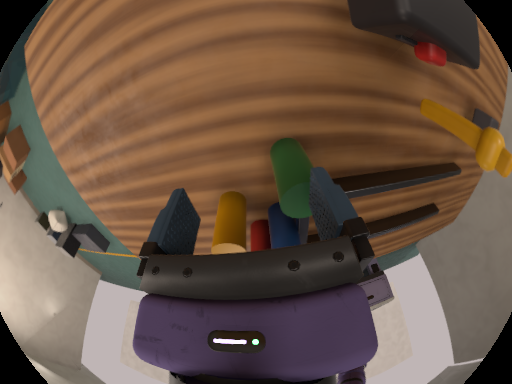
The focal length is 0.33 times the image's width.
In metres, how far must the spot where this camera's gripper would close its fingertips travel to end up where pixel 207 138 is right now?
0.13

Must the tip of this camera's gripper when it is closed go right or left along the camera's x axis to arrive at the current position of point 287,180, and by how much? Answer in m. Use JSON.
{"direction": "right", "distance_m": 0.035}

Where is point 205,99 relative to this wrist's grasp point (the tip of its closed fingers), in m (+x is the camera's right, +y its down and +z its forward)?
(-0.056, -0.117, 0.050)

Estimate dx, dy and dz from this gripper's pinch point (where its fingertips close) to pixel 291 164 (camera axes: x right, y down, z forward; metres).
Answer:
(0.042, -0.032, 0.038)

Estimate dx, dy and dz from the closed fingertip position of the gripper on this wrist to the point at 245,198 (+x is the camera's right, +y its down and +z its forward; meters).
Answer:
(-0.012, 0.007, 0.155)

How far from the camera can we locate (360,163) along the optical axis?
0.812 feet

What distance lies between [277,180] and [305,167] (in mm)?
33

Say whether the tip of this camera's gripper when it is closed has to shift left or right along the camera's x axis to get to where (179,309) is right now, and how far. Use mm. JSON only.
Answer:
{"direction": "left", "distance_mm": 23}

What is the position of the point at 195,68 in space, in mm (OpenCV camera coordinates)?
(-71, -145, 154)

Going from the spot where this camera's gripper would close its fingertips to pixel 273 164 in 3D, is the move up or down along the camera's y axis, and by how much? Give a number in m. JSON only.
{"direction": "up", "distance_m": 0.037}

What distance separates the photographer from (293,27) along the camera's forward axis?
0.12 meters

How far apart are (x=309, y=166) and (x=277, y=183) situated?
38 millimetres

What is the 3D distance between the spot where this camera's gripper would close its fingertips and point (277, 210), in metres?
0.16

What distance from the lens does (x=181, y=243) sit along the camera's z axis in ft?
0.35

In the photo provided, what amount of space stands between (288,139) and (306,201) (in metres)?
0.10

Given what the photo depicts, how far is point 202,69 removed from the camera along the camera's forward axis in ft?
0.51

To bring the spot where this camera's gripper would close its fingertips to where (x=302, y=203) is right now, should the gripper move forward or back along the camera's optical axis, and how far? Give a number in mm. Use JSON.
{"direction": "forward", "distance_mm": 30}

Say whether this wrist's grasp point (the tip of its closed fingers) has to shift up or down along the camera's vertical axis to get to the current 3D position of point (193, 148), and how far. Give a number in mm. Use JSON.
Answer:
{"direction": "up", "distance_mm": 65}

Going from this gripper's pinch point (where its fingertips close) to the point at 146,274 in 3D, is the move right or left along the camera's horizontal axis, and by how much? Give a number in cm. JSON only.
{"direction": "left", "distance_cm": 4.6}

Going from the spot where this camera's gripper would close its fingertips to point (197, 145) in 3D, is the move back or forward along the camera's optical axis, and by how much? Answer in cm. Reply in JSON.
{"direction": "forward", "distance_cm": 9.1}
